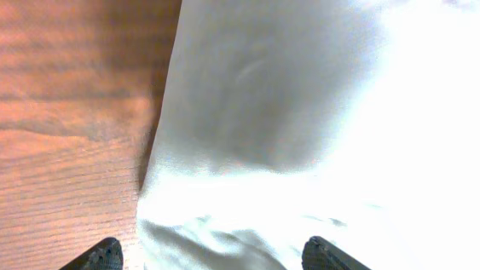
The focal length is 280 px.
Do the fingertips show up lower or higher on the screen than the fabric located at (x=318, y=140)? The fingertips are lower in the image.
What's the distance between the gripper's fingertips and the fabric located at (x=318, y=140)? Looks like 95 millimetres.
